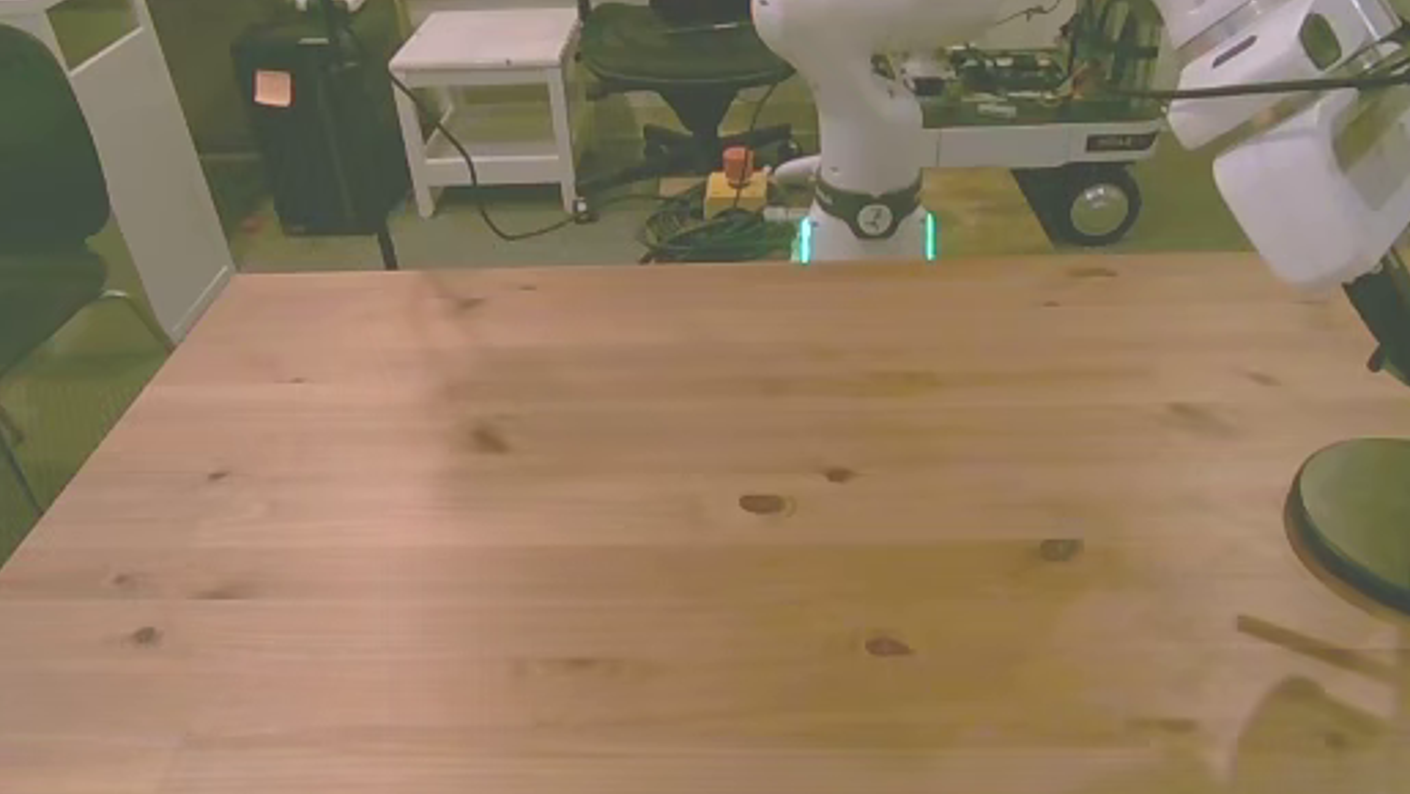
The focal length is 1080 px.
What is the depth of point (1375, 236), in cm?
46.2
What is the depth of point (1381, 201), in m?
0.48
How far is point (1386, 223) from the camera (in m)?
0.47
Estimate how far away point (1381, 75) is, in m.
0.50
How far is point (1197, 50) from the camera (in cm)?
52.1
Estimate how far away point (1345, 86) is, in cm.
47.5
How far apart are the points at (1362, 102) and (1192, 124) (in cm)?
9.6
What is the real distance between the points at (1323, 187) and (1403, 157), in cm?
9.6
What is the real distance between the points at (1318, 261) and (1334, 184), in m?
0.03
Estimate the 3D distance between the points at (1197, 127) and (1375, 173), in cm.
8.2
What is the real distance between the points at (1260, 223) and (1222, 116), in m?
0.05
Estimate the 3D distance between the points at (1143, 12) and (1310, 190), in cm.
17.8
